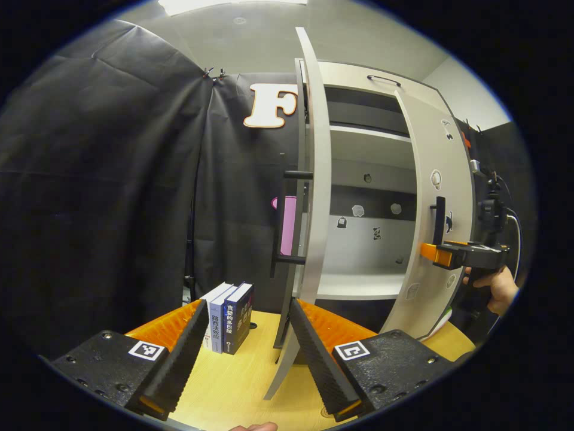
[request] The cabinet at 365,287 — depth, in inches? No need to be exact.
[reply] 18 inches
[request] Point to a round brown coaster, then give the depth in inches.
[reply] round brown coaster not visible
